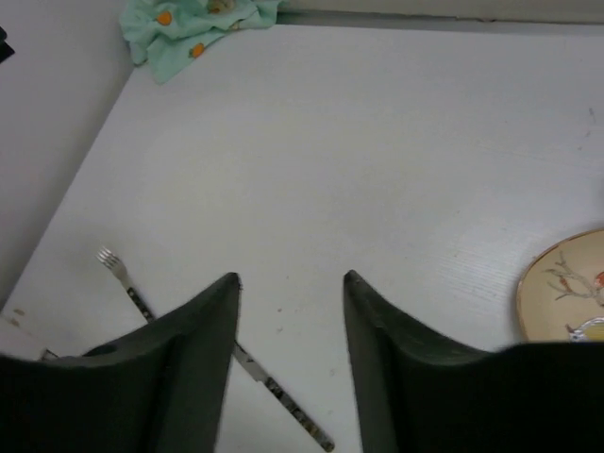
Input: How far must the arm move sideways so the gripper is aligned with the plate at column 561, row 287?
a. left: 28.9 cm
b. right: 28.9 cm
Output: b
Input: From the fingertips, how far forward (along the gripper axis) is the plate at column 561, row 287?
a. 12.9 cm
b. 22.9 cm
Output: a
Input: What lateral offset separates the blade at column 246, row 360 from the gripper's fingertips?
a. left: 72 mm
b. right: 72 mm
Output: a
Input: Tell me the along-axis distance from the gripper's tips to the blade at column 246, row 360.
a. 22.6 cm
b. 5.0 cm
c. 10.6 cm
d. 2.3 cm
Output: c
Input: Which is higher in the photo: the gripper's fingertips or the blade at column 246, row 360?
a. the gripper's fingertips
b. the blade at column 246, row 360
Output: a
